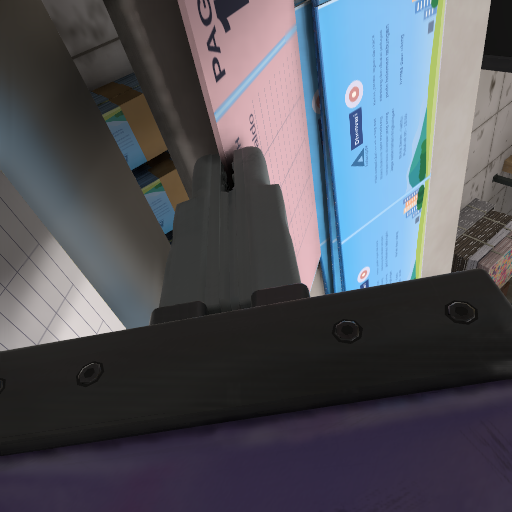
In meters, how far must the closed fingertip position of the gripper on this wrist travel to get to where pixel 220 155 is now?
0.017

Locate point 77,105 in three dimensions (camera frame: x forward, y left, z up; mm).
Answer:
(191, 87, 74)

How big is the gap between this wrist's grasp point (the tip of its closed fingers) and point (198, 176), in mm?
23

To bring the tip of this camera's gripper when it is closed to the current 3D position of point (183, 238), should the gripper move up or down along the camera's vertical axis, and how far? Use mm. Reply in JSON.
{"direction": "down", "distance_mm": 23}

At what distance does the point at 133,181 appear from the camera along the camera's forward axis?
234mm

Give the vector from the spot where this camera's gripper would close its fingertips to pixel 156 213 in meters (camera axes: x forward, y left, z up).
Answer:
(0.610, 0.187, 0.055)

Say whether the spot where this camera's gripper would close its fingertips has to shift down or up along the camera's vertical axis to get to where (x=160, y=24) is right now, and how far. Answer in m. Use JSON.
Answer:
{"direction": "up", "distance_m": 0.073}

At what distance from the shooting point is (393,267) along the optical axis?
1.218 ft

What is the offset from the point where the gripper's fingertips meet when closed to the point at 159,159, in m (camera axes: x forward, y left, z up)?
(0.650, 0.190, 0.170)

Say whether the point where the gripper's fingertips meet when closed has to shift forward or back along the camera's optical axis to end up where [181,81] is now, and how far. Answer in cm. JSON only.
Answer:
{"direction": "forward", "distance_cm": 3.6}

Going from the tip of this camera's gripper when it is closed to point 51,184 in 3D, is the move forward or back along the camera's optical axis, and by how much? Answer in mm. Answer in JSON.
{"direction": "forward", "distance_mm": 19}

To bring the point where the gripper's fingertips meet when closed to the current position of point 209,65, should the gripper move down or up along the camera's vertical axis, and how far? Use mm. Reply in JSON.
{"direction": "up", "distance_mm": 31}

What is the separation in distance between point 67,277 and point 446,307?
15.6cm

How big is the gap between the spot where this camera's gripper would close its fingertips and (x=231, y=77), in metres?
0.037

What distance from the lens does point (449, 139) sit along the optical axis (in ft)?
1.190

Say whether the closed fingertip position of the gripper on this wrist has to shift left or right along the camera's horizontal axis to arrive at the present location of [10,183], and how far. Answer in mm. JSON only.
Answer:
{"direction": "left", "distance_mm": 84}

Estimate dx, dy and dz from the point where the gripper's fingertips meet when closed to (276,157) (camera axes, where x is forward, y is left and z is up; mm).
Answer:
(38, -18, 20)

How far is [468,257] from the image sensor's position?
1912 mm

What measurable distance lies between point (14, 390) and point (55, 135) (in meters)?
0.142
